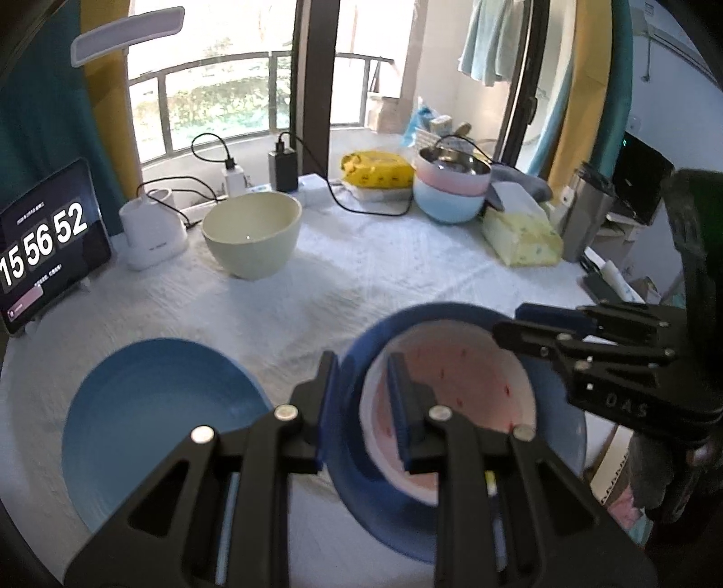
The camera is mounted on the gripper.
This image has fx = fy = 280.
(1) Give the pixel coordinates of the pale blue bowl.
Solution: (449,206)
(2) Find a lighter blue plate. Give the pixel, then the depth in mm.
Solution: (149,416), 169 mm
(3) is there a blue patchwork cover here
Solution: Nope.
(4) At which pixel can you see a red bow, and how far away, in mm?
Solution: Not visible.
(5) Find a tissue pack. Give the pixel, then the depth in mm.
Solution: (520,240), 330 mm
